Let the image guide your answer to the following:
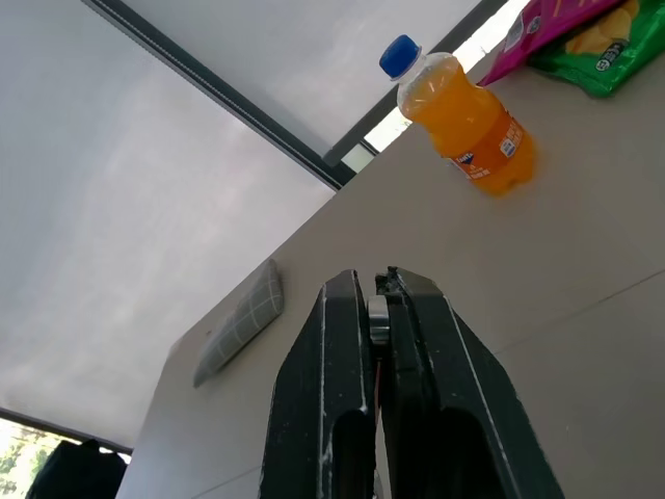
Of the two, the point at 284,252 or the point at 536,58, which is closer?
the point at 536,58

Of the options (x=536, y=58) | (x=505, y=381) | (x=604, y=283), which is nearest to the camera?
(x=505, y=381)

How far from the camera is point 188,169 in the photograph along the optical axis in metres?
0.88

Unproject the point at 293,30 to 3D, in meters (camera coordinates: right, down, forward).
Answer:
(-0.058, -0.359, 0.670)

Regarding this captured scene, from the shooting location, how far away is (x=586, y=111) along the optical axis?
0.35 metres

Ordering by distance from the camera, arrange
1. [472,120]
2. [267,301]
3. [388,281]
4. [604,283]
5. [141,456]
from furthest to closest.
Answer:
[141,456] > [267,301] > [472,120] > [604,283] > [388,281]

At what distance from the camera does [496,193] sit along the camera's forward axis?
0.38 metres

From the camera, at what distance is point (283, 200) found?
925 millimetres

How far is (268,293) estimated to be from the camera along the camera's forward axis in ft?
2.01

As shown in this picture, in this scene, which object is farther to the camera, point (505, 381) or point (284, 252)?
point (284, 252)

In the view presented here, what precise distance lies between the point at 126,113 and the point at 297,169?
0.36 meters

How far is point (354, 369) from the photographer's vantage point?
0.06 m

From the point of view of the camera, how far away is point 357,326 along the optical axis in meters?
0.07

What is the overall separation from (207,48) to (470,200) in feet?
1.80

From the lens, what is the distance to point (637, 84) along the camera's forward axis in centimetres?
32.1

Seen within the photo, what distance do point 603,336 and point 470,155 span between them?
0.17m

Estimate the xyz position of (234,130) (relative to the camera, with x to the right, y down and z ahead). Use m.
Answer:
(-0.192, -0.240, 0.831)

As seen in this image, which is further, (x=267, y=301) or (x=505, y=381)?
(x=267, y=301)

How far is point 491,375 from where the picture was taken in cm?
6.2

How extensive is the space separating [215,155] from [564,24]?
2.203 ft

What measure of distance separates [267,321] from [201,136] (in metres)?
0.45

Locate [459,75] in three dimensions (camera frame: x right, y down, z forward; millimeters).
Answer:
(104, -137, 323)

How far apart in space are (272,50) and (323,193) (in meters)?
0.32
